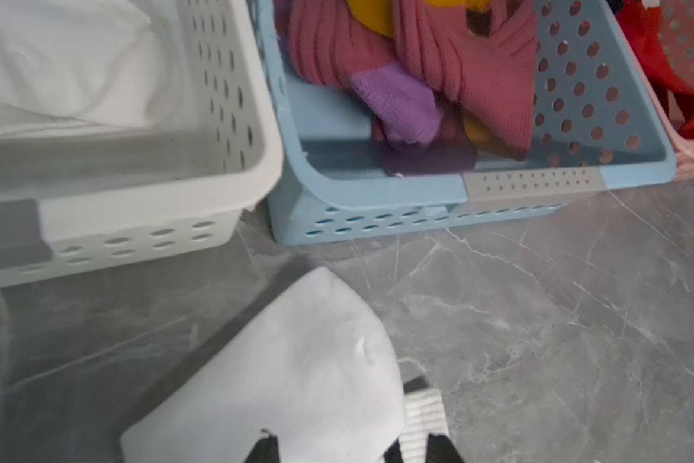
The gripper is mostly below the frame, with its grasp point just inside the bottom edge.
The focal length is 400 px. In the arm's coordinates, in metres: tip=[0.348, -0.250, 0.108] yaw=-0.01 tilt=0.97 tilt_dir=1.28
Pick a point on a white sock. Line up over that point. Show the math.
White sock: pixel (289, 377)
Going straight down, the gripper lands at: (280, 445)
Gap right in the image ≈ 0.000 m
Gap up in the image ≈ 0.025 m
Image right, in the arm's axes = (cos(yaw), sin(yaw)) = (cos(-0.01), sin(-0.01)) = (1.000, -0.010)
Image up, in the arm's axes = (-sin(yaw), cos(yaw)) = (0.010, 1.000)
Move = gap right * image right + gap up * image up = 0.000 * (1.000, -0.010) + 0.025 * (0.010, 1.000) = (0.000, 0.025) m
Target = tip + move = (0.348, -0.250) + (0.000, 0.025) = (0.348, -0.225) m
Length of the move = sqrt(0.000^2 + 0.025^2) = 0.025 m
Lined up before moving (within 0.02 m)? 0.025 >= 0.02, so no
